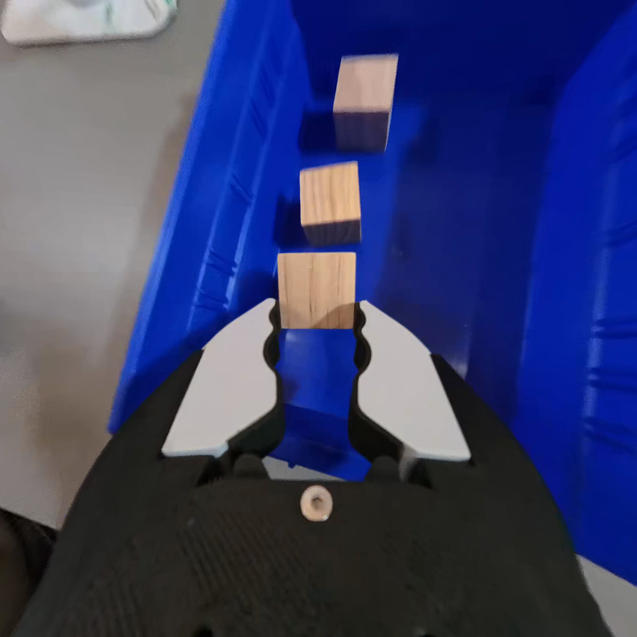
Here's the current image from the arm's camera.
camera distance: the surface at [559, 327] less than the surface at [369, 118]? True or false?
Answer: true
How far off is the surface at [136, 338] from whoever took this picture in millimetres? Reply in plain English.
Answer: Somewhere near 115 millimeters.
Who's closer to the camera, the surface at [188, 47] or the surface at [461, 15]? Reply in plain English.
Answer: I'd say the surface at [461, 15].
distance from the surface at [632, 86] to the surface at [188, 47] in millimetres? Reply in plain English.
Answer: They're about 351 millimeters apart.
